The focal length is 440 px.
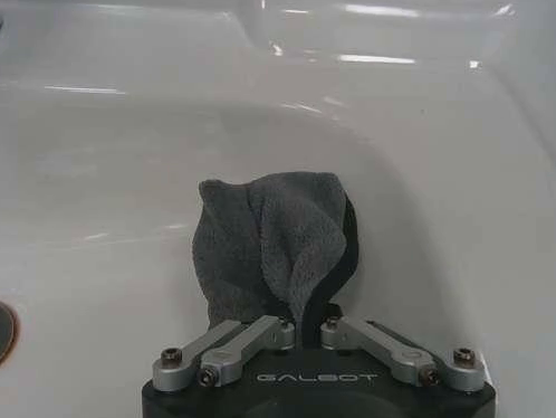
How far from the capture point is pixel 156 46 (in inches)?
11.45

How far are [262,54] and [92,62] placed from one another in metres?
0.111

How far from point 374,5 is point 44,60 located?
0.220 m

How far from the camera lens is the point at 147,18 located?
0.301 m

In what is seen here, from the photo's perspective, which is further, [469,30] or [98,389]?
[469,30]

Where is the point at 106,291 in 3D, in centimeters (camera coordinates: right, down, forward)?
(-11.7, 5.6, 29.5)

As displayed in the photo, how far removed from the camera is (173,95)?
26.5 cm

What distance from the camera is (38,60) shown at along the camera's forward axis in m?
0.272

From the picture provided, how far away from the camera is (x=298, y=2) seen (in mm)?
294

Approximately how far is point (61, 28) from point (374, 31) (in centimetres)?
21.2

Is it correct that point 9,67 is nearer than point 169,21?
Yes

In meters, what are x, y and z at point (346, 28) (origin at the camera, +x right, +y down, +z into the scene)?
(0.047, -0.125, 0.299)

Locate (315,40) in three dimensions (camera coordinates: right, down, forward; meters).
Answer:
(0.026, -0.116, 0.297)

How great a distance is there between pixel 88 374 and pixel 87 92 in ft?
0.573

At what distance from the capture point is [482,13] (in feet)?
0.977

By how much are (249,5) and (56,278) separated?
22.9cm

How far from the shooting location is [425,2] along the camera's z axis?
0.297 m

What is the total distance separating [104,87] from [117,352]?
16.6 centimetres

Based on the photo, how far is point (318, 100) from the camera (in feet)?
0.889

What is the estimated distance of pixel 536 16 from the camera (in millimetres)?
284
